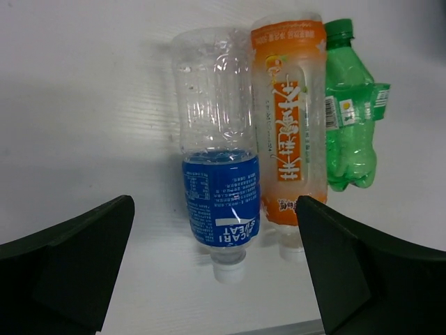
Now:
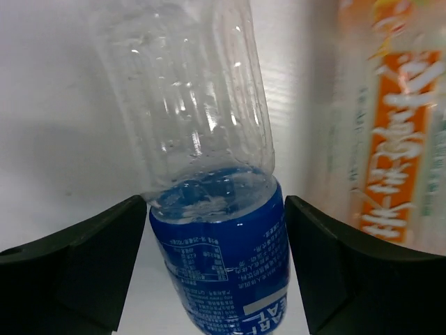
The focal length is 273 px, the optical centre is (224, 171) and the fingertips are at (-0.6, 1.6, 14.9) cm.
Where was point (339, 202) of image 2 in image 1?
[266, 164]
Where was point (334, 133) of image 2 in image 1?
[257, 128]
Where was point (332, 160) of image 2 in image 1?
[258, 142]
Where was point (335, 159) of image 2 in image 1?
[259, 142]
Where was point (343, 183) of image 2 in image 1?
[266, 153]
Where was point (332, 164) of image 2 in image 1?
[258, 144]
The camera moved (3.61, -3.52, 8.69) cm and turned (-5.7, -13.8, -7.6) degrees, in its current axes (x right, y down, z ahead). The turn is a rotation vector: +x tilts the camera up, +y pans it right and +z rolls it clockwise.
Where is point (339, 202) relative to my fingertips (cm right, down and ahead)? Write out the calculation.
Same point in image 1: (266, 164)
Lens distortion: small
With the camera's turn undone = (266, 164) rotated by (5.7, 13.8, 7.6) degrees = (340, 146)
Parallax in y = 146 − 202 = -56 px
Pixels from centre = 146 − 171 = -25 px
Depth = (focal length × move down − pixels from centre × move ahead) ÷ parallax = (273 × (-3.52) − (-25) × 8.69) ÷ (-56) = (-960.96 − (-217.25)) ÷ (-56) = -743.71 ÷ (-56) = 13.3 cm
Right of the camera = (x − centre x) × depth ÷ focal length = (339 − 224) × 13.3 ÷ 273 = 5.6 cm
Down from the camera = (y − centre y) × depth ÷ focal length = (202 − 171) × 13.3 ÷ 273 = 1.5 cm
Offset = (right, down, depth) − fingertips = (5.6, 1.5, 13.3) − (-0.6, 1.6, 14.9) = (6.2, -0.1, -1.6) cm
Is that point where the fingertips would close? no
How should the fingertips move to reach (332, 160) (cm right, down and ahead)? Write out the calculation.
Same point in image 1: (258, 142)
Lens distortion: small
With the camera's turn undone = (258, 142) rotated by (5.7, 13.8, 7.6) degrees = (335, 121)
Parallax in y = 121 − 160 = -39 px
Pixels from centre = 121 − 171 = -50 px
Depth = (focal length × move down − pixels from centre × move ahead) ÷ parallax = (273 × (-3.52) − (-50) × 8.69) ÷ (-39) = (-960.96 − (-434.5)) ÷ (-39) = -526.46 ÷ (-39) = 13.5 cm
Right of the camera = (x − centre x) × depth ÷ focal length = (332 − 224) × 13.5 ÷ 273 = 5.3 cm
Down from the camera = (y − centre y) × depth ÷ focal length = (160 − 171) × 13.5 ÷ 273 = -0.5 cm
Offset = (right, down, depth) − fingertips = (5.3, -0.5, 13.5) − (-0.6, 1.6, 14.9) = (5.9, -2.1, -1.4) cm
Is that point where the fingertips would close? no
